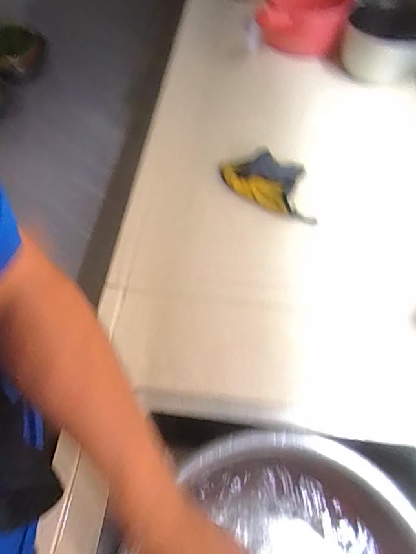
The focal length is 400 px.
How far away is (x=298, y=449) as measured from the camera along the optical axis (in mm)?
505

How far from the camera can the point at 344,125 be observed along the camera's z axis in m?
0.987

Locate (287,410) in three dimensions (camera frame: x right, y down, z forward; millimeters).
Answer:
(105, 175, 533)

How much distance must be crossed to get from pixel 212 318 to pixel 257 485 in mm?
233

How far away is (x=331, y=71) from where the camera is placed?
0.950m

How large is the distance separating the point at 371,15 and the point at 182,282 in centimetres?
83.6

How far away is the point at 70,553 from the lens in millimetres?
447

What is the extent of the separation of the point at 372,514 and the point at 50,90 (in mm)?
2158

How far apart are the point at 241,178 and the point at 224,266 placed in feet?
0.602

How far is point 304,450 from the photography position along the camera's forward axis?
50.3 cm

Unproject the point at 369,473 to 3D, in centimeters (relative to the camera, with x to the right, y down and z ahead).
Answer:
(19.3, 23.5, 48.8)

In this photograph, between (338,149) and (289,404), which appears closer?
(289,404)

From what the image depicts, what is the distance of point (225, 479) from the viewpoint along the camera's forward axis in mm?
551

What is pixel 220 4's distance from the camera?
107.7 cm

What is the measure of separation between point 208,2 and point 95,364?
114.4cm

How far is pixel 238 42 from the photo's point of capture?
1062mm

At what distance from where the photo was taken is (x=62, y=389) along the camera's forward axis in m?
0.317

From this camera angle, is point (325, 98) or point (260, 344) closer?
point (260, 344)

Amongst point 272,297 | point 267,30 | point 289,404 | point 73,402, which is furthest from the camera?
point 267,30

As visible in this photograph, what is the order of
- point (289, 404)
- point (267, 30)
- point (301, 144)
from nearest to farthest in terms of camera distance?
point (289, 404)
point (267, 30)
point (301, 144)

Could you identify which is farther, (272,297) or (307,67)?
(307,67)

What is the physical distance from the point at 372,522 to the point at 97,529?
0.366 meters

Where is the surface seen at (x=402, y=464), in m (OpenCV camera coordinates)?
(0.245, 0.236, 0.513)
